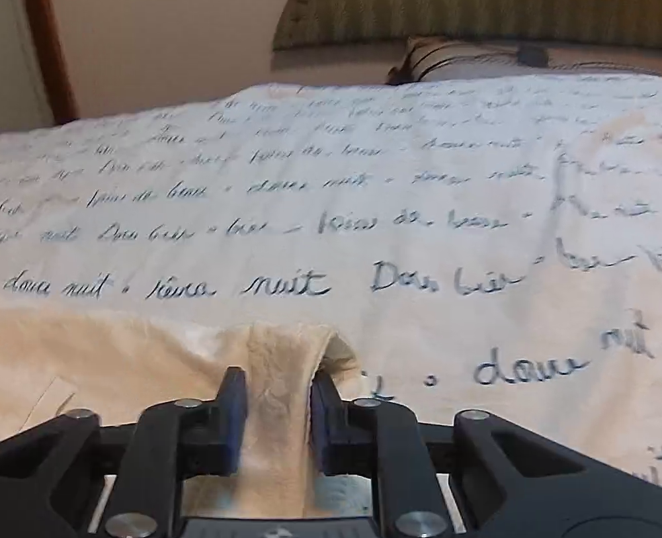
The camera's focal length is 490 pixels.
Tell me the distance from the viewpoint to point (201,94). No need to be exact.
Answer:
143 cm
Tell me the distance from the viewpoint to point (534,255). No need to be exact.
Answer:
26 cm
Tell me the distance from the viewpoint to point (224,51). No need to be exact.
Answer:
134 cm
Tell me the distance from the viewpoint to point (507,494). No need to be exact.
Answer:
6 cm
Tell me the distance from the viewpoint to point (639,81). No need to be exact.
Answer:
56 cm
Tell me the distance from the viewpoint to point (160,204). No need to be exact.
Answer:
38 cm
